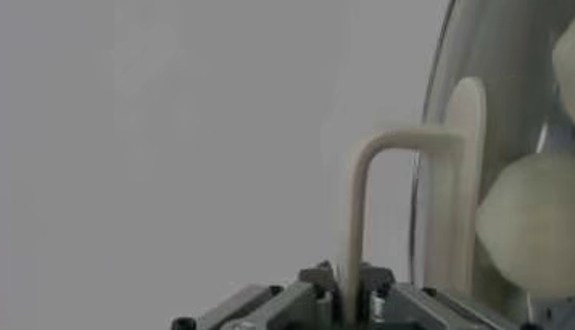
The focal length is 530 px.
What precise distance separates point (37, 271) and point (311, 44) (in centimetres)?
34.7

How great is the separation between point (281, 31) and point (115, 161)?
0.20m

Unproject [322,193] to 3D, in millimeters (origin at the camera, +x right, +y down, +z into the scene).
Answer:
(36, 28, 524)

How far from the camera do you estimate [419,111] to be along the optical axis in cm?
50.6

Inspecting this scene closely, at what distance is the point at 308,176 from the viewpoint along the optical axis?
522 mm

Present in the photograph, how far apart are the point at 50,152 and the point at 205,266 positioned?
0.602 ft

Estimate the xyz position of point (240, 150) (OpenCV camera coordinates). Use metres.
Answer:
(-0.044, -0.015, 0.522)

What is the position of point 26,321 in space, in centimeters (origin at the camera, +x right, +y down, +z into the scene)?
(-25.7, 15.4, 54.6)

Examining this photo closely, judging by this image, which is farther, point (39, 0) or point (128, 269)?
point (128, 269)

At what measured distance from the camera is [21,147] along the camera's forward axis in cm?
51.8

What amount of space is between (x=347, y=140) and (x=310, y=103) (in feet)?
0.17

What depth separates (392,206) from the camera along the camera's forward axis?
0.52m

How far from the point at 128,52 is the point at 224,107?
103 mm

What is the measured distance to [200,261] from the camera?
534 mm

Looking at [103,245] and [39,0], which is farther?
[103,245]

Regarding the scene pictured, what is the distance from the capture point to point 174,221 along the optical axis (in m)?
0.53

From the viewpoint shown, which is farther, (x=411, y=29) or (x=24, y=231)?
(x=24, y=231)

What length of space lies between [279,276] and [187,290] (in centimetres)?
9.2

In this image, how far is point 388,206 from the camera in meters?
0.52

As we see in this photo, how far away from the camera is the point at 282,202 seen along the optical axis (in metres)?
0.53

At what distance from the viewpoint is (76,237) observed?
20.99 inches
